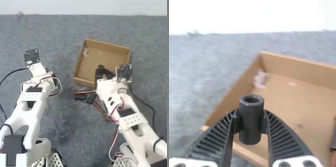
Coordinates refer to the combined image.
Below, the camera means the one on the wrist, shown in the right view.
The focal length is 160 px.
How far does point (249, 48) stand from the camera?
38.4 cm

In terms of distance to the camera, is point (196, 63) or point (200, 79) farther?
point (196, 63)

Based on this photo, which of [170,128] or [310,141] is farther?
[170,128]

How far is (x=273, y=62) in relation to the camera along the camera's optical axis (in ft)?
0.85

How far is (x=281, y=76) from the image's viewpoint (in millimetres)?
270

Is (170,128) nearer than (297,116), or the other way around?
(297,116)

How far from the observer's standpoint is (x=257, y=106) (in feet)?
0.36

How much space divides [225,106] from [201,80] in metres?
0.13

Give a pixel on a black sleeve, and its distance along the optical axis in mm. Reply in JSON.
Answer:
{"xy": [250, 104], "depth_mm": 109}

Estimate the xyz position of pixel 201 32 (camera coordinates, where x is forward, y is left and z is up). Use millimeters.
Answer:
(506, 162, 162)

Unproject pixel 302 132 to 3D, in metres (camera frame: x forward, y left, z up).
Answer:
(0.195, -0.063, -0.062)

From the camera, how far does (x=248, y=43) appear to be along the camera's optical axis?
1.328ft

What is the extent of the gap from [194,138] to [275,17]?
324 mm

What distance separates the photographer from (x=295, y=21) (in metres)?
0.38

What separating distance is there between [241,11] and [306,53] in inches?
8.19

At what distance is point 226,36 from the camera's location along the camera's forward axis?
1.514 ft

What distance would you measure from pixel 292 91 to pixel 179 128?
0.597ft

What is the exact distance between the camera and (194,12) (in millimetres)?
463
